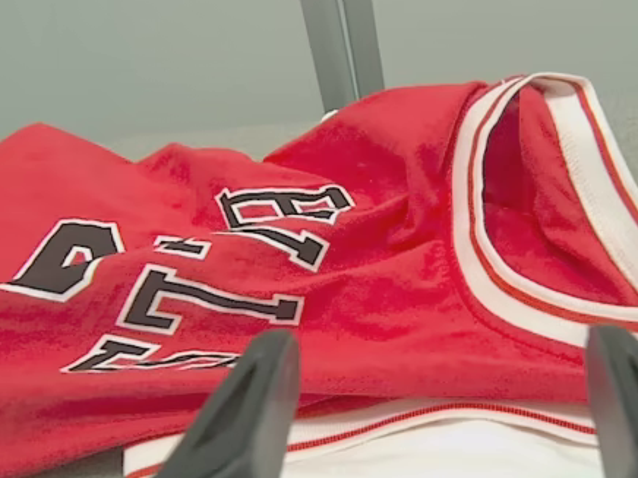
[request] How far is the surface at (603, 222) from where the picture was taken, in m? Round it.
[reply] ~0.26m
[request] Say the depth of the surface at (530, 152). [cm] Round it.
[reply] ~29cm
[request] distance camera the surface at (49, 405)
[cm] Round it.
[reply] ~24cm
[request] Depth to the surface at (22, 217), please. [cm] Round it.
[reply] ~37cm
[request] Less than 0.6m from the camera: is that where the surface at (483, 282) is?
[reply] yes
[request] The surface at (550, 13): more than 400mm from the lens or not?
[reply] yes
